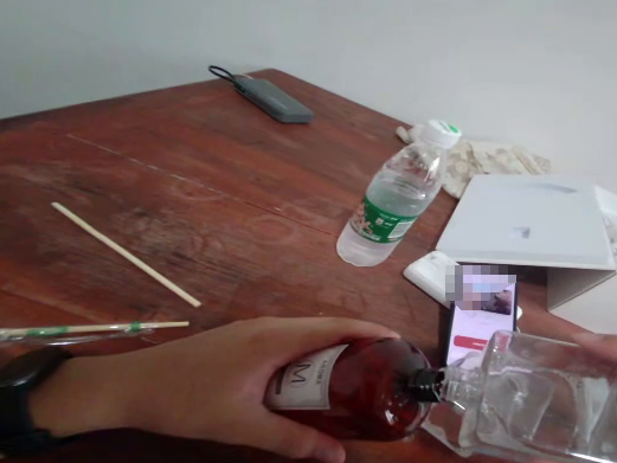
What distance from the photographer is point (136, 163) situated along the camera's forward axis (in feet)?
1.635

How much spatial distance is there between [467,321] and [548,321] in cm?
15.7

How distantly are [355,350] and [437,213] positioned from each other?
0.411 metres

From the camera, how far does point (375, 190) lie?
1.139 ft

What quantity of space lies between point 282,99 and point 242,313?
1.706ft

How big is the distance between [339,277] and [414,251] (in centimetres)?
12.0

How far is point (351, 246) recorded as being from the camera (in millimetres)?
423

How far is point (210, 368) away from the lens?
0.707 feet

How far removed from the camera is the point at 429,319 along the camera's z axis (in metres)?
0.381

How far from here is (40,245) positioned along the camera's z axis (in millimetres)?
374

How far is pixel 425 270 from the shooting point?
414 millimetres

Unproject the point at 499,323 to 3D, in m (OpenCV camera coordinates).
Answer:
(0.197, 0.128, 0.346)

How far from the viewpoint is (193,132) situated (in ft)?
1.920

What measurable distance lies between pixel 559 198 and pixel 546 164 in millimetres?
336

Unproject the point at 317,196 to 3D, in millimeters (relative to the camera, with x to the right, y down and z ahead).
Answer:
(15, -65, 529)

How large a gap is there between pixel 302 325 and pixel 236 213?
0.264m

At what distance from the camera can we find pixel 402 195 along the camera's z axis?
342mm

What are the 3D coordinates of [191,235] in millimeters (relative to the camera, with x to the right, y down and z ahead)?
(-111, 6, 421)
